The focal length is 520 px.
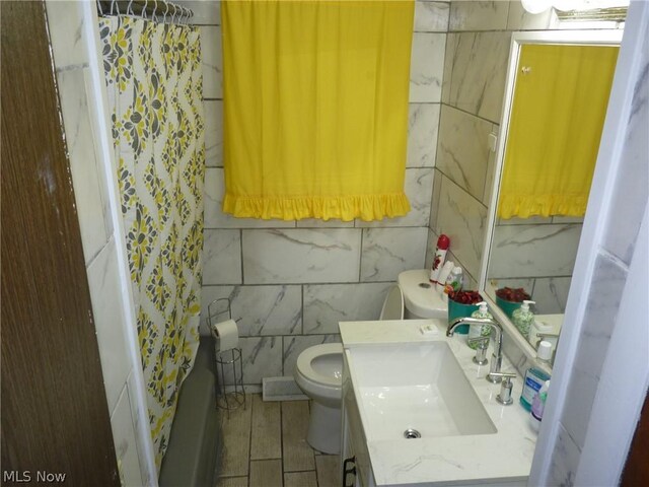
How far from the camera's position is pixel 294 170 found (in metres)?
2.56

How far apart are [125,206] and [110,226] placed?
0.48 metres

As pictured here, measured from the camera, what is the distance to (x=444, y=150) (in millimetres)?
2615

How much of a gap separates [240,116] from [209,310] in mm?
1110

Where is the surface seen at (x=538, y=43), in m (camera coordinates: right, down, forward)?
(0.70, -0.65, 1.70)

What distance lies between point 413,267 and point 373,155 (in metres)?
0.73

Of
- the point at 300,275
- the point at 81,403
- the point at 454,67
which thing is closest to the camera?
the point at 81,403

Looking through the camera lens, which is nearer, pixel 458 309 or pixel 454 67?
pixel 458 309

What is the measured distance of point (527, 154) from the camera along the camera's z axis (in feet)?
5.99

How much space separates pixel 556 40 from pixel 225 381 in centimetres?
247

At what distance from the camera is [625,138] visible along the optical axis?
0.65 meters

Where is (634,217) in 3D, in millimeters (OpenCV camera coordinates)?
(380, -32, 643)

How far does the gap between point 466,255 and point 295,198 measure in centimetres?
87

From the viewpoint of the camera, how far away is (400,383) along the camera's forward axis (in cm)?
200

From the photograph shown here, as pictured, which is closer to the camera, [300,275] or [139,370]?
[139,370]

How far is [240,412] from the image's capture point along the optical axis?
3.04m

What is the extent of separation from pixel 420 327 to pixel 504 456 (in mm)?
686

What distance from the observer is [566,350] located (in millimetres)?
791

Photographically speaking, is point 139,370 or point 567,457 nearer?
point 567,457

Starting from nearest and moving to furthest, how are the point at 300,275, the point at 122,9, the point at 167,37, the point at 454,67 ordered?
1. the point at 122,9
2. the point at 167,37
3. the point at 454,67
4. the point at 300,275

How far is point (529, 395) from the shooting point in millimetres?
1658

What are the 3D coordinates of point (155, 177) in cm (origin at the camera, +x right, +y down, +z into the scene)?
(-54, -21, 168)

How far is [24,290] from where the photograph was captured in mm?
620
